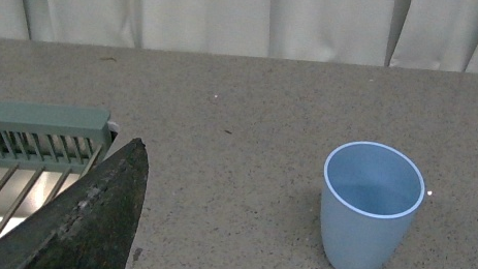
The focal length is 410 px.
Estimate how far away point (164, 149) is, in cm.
47.9
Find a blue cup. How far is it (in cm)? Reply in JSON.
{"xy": [374, 188], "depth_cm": 37.0}
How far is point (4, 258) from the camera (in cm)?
6.3
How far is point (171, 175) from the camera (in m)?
0.447
